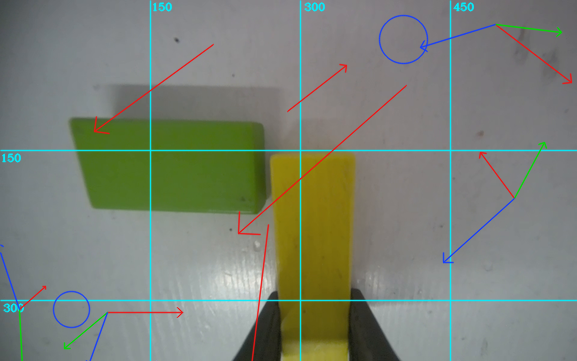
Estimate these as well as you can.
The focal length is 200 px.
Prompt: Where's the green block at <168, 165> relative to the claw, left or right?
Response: left

